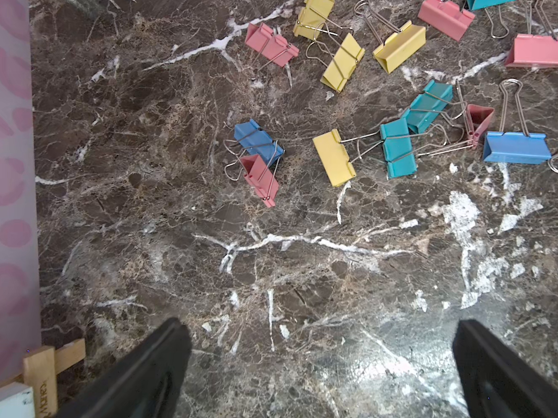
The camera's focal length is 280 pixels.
In the gripper's own frame, the teal binder clip at [429, 103]'s up/down displacement from the approach line is 0.8in up.
Relative to where the gripper currently aims, the pink clip at [277, 51] lies 1.8in left and 2.4in up.
Relative to the jaws, the side-to-side position of the teal binder clip at [429, 103] is 4.2in right.
Along where the gripper points, the separation between its tips and the teal binder clip at [429, 103] is 8.5in.
